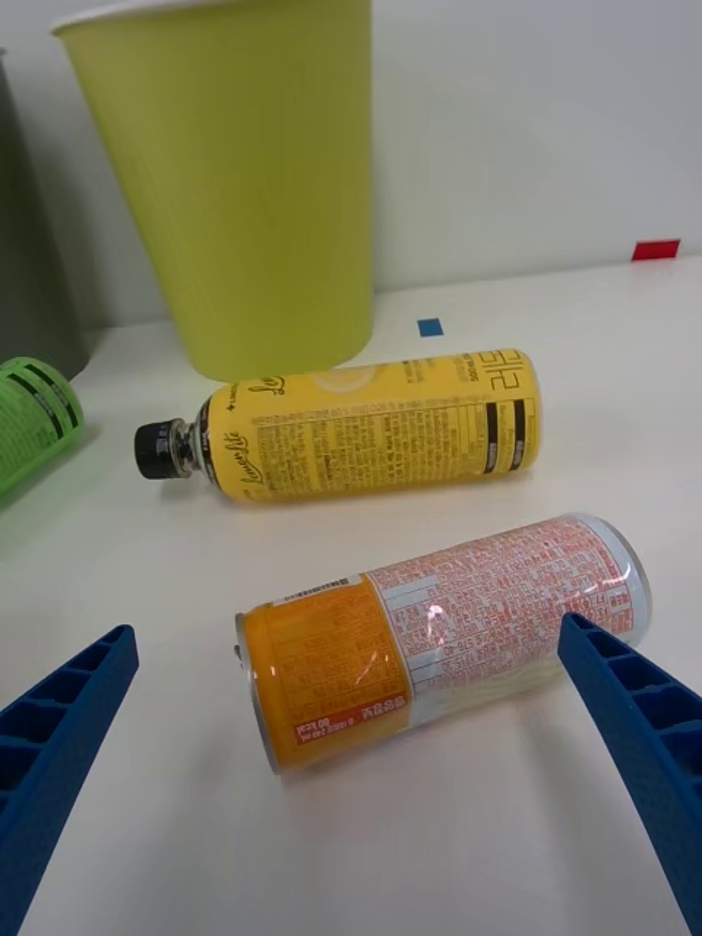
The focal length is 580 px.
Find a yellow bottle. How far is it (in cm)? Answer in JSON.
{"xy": [351, 429], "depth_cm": 27.6}
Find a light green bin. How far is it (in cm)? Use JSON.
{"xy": [243, 174], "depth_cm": 34.5}
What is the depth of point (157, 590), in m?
0.272
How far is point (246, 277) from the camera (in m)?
0.389
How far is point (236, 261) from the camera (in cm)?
38.1
